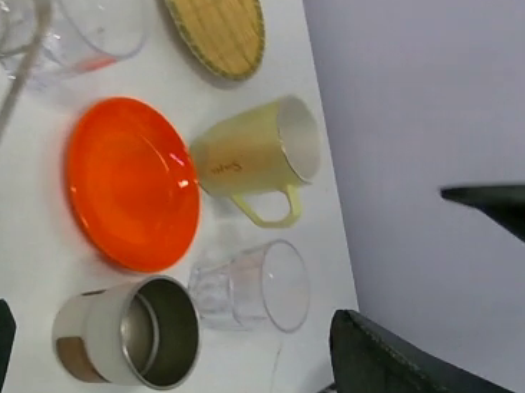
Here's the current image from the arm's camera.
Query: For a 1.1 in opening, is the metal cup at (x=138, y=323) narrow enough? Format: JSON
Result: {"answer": false}
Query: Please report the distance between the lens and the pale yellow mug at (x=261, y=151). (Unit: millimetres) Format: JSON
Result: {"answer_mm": 494}
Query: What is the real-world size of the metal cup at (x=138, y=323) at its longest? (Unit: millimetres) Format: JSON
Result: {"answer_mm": 104}
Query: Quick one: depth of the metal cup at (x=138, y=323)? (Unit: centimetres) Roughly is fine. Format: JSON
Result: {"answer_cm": 44}
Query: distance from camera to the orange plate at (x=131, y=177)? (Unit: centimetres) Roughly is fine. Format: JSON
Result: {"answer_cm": 48}
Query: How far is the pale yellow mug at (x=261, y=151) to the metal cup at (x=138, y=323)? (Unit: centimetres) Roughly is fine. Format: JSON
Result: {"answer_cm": 19}
